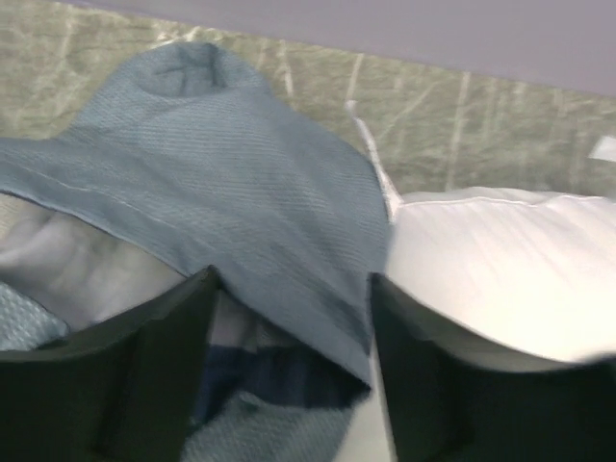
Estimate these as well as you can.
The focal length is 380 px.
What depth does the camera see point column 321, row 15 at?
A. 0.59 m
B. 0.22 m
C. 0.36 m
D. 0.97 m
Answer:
C. 0.36 m
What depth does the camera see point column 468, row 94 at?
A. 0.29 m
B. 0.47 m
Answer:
B. 0.47 m
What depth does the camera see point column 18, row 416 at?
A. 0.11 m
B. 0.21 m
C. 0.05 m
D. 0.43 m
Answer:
C. 0.05 m
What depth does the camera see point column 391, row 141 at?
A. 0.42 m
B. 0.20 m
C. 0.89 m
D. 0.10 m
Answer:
A. 0.42 m
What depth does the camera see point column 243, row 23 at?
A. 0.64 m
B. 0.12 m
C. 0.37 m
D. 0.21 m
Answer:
C. 0.37 m
